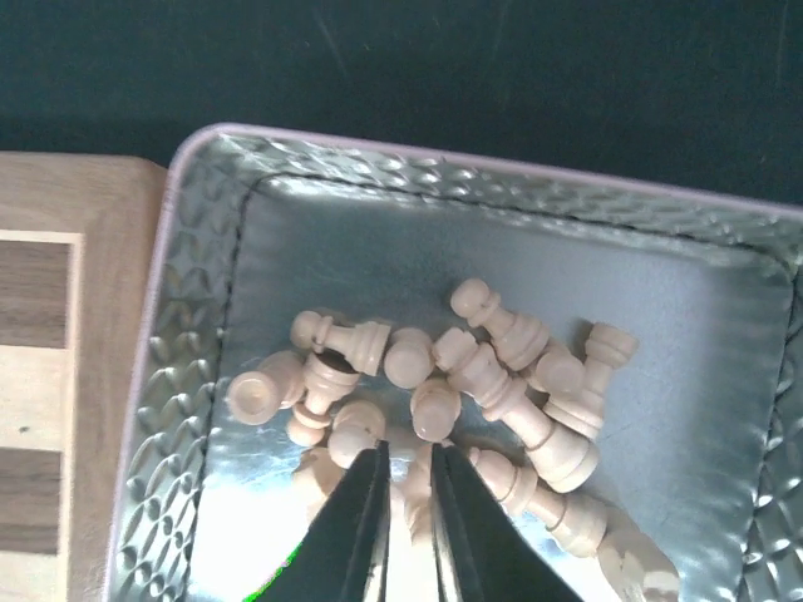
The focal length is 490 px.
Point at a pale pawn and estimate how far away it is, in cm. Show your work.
Position in the image: (360, 344)
Endpoints: (292, 322), (383, 352)
Size in pixels = √((383 - 292)² + (352 - 322)²) = 96 px
Actual size ≈ 2.8 cm
Distance from the camera = focal length · actual size / size in pixels = 490 · 2.8 / 96 = 14.3 cm
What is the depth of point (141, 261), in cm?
13.6
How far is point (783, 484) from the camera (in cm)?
13.8
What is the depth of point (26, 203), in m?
0.138
